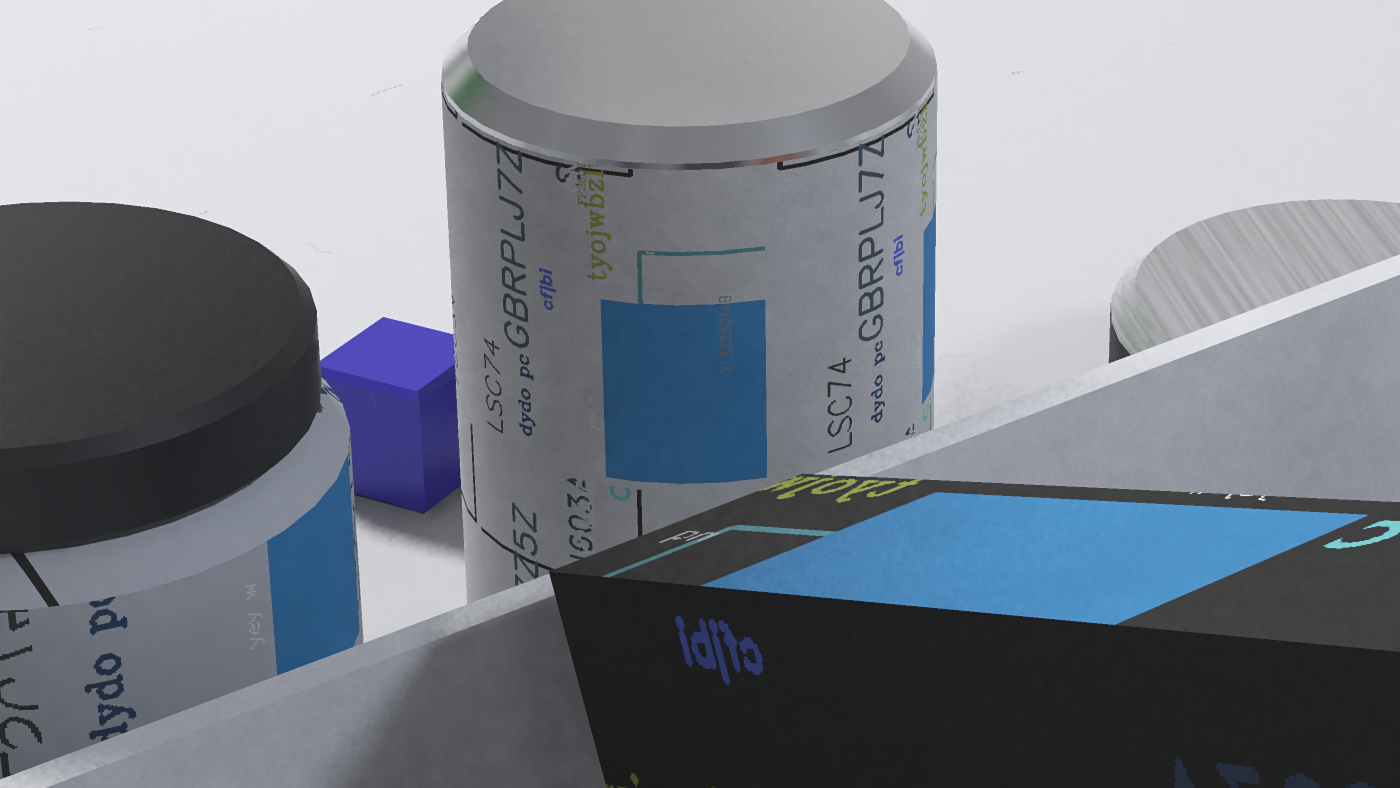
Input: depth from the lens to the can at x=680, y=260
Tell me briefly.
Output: Depth: 57.2cm.
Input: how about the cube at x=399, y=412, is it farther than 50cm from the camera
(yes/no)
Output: yes
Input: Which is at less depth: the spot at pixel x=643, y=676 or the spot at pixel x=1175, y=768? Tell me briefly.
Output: Should be the spot at pixel x=1175, y=768.
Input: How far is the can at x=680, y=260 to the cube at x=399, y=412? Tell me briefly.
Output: That's roughly 12.7cm.
